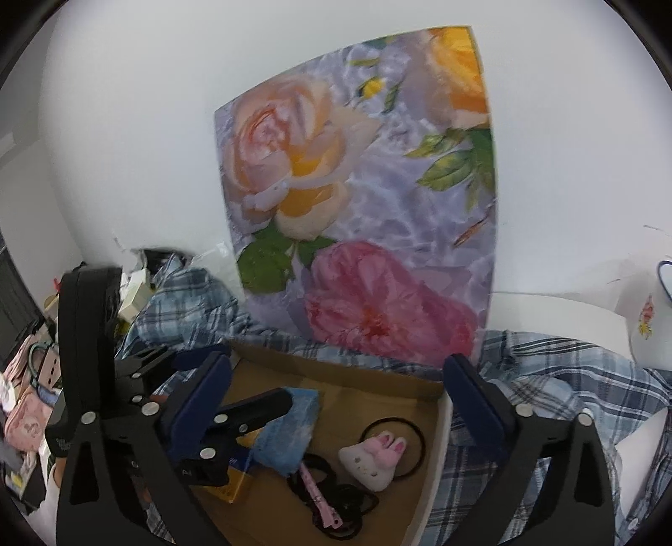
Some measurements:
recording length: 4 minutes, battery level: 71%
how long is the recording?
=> 4 minutes
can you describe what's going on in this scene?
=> a two-jawed black gripper is held over an open cardboard box with a few small items in it, including a blue packet and a hair tie with a white bunny on it. the box sits on blue plaid fabric, and a sheet printed with big flowers stands up behind it against a white wall. there's some clutter off to the left.
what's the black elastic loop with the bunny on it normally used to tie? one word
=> hair
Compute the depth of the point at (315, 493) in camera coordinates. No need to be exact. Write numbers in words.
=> fourteen centimetres
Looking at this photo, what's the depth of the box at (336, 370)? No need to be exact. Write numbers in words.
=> twenty-two centimetres
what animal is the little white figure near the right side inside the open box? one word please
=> bunny
